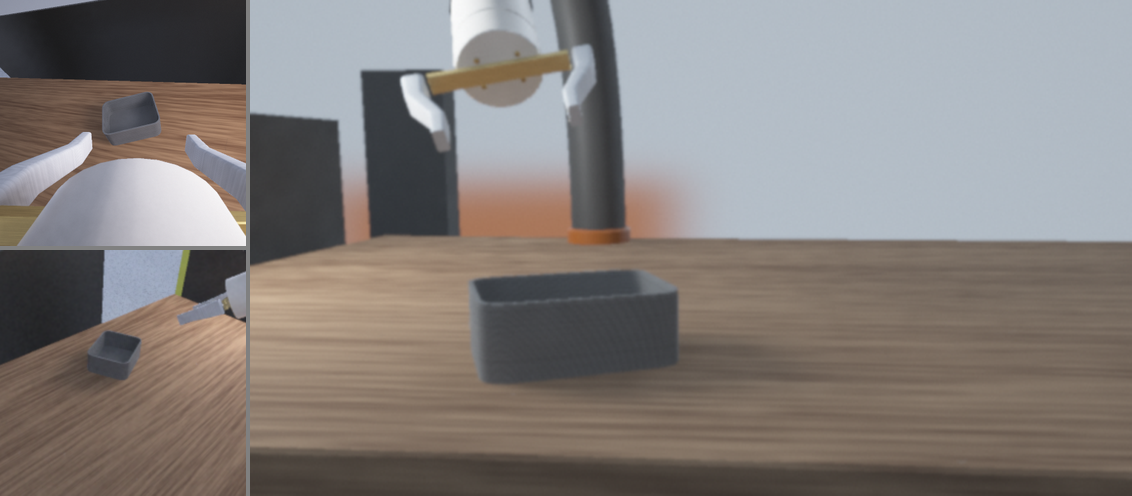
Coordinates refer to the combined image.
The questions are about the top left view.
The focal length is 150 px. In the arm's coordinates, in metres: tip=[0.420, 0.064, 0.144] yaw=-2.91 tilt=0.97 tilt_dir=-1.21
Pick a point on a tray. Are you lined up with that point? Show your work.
Tray: at (131, 117)
Where the gripper would land if it went straight down: (153, 182)
Error right in the picture ≈ -0.048 m
Error up in the picture ≈ 0.150 m
Picture right, in the arm's axes = (cos(yaw), sin(yaw)) = (cos(-2.91), sin(-2.91)) = (-0.973, -0.230)
Picture up, in the arm's axes = (-sin(yaw), cos(yaw)) = (0.230, -0.973)
Move = error right · picture right + error up · picture up = -0.048 · (-0.973, -0.230) + 0.150 · (0.230, -0.973) = (0.081, -0.135) m
Goal = tip + move = (0.420, 0.064) + (0.081, -0.135) = (0.501, -0.071) m
Length of the move = √(0.081² + (-0.135)²) = 0.157 m
Lined up (within 0.02 m)? 0.157 ≥ 0.02, so no
